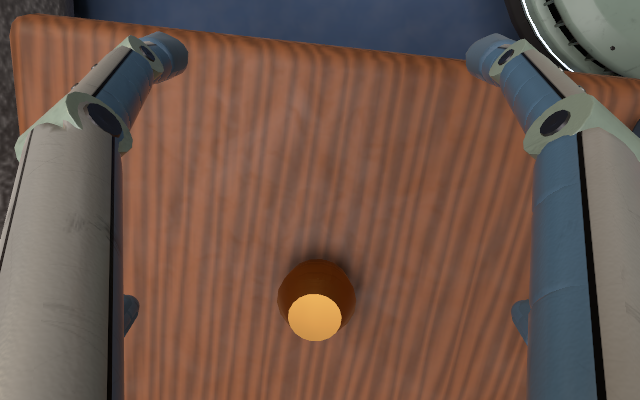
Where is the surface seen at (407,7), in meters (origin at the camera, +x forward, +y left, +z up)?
(0.700, -0.161, 0.355)

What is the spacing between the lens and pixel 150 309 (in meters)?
0.43

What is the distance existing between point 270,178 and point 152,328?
226mm

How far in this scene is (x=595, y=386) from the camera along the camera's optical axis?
0.124 feet

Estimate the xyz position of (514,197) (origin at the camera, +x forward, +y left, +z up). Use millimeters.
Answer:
(375, -192, 2)

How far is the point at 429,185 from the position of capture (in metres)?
0.38

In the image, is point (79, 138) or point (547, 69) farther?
point (547, 69)

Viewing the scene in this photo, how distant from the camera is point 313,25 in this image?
2.349ft

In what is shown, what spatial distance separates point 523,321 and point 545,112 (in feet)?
0.42

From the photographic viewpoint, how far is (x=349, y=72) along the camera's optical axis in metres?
0.35

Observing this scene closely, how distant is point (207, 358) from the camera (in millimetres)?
441

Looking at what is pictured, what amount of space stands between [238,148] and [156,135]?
0.08 metres

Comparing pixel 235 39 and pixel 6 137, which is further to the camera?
pixel 6 137

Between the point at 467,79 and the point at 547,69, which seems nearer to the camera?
the point at 547,69

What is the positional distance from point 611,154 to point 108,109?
8.8 cm

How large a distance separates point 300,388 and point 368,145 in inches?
11.57

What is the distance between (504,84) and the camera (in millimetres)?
101

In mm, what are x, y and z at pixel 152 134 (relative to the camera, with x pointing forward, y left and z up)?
(374, 165, 65)

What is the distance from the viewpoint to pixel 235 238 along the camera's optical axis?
40.0 cm

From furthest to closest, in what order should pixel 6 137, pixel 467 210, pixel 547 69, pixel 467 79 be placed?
pixel 6 137, pixel 467 210, pixel 467 79, pixel 547 69

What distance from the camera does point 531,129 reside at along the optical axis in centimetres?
7.5

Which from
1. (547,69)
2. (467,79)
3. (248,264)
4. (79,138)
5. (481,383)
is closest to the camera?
(79,138)

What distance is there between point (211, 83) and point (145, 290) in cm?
23.8
